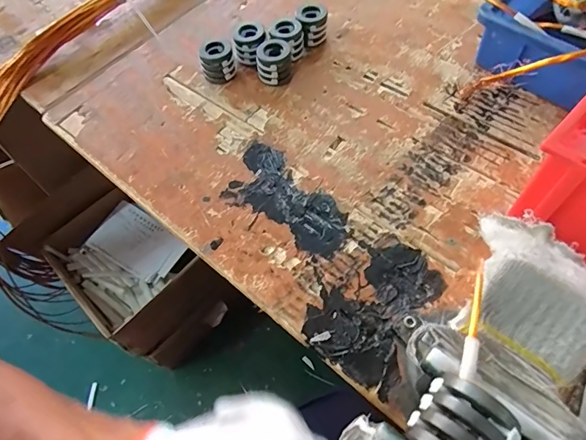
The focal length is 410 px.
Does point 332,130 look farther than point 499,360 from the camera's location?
Yes

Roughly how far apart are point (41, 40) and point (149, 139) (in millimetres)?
264

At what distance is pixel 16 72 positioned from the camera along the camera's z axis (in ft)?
2.017

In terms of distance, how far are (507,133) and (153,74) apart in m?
0.504

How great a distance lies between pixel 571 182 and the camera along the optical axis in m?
0.369

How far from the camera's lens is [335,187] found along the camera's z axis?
0.492 meters

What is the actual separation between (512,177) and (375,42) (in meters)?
0.290

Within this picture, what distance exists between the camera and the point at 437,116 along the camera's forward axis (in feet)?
1.803

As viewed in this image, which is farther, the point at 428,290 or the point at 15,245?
the point at 15,245

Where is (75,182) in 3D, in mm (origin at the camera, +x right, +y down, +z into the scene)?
(-504, -86, 937)

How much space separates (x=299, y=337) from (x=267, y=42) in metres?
0.403

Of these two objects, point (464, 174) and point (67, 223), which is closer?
point (464, 174)

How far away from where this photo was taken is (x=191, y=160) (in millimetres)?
525

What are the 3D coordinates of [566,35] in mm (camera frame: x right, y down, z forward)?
(340, -229, 531)

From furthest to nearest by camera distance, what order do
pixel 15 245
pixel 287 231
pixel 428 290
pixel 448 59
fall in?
pixel 15 245 > pixel 448 59 > pixel 287 231 > pixel 428 290

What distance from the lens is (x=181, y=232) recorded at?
478 millimetres

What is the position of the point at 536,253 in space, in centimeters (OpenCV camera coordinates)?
(19.1, 2.6, 33.4)

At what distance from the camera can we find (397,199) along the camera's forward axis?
48.0 centimetres

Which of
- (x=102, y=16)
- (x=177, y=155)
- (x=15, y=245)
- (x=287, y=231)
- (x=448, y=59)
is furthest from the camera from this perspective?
(x=15, y=245)

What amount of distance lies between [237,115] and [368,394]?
38.3cm

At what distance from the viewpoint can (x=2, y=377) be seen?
0.266 m

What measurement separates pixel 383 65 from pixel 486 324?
43.0 centimetres

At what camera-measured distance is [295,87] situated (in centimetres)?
58.8
